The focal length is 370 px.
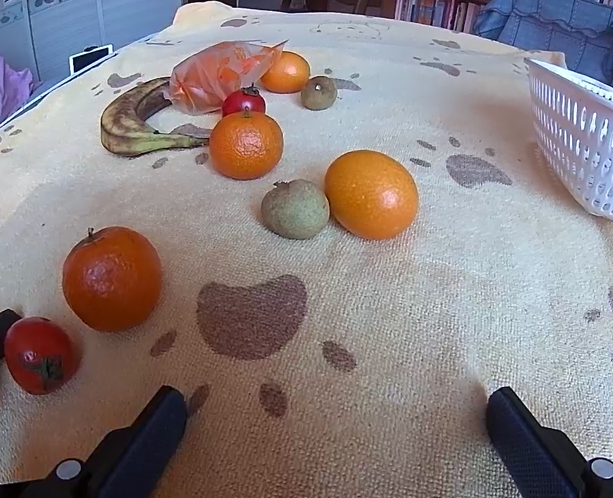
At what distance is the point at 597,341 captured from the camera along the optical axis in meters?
0.12

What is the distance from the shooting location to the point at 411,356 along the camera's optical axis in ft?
0.39

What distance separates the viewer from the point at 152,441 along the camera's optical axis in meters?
0.08

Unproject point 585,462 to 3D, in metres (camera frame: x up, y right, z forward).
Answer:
(-0.047, 0.063, 0.055)

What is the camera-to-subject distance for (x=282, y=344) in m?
0.12

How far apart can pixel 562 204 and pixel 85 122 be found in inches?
14.92

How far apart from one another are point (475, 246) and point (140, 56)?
0.45 metres

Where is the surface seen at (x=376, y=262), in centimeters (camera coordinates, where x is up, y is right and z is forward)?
(-0.5, 2.9, 15.3)

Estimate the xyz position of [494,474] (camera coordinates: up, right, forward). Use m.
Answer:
(-0.068, 0.057, 0.086)

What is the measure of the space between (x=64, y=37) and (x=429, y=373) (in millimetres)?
3933

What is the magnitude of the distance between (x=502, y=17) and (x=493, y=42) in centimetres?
76.4

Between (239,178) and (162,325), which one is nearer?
(162,325)

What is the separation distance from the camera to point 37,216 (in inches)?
7.09

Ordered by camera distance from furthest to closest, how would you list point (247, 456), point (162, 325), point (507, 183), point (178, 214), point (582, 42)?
1. point (582, 42)
2. point (507, 183)
3. point (178, 214)
4. point (162, 325)
5. point (247, 456)

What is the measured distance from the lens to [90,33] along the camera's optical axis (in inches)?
102.45

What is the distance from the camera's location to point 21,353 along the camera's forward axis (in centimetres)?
9.6

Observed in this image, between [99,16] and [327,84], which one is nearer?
[327,84]

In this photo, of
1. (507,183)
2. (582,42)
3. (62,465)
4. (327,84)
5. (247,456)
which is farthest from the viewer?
(582,42)

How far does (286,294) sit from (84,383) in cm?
8.4

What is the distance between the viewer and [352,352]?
12.1 centimetres

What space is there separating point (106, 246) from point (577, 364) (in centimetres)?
18.6

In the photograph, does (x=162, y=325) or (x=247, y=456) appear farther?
(x=162, y=325)

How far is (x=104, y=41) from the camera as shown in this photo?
8.914 ft
